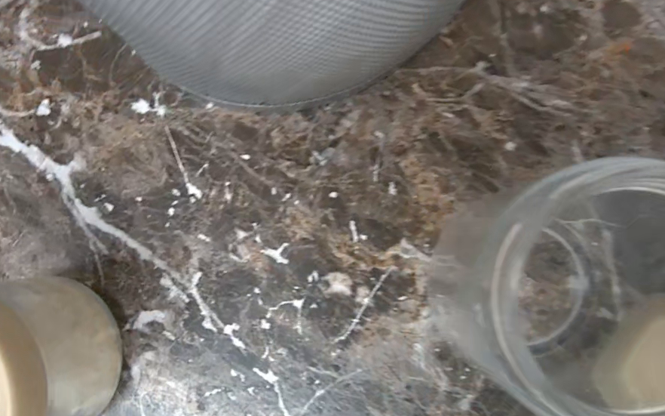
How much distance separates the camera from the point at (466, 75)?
around 288 mm
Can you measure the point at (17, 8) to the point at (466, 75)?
around 260 mm
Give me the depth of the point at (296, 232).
around 278 mm
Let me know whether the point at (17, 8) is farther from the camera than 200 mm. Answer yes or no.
yes
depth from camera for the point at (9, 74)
around 281 mm
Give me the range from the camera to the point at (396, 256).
around 279 mm
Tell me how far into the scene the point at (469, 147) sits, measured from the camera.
around 285 mm
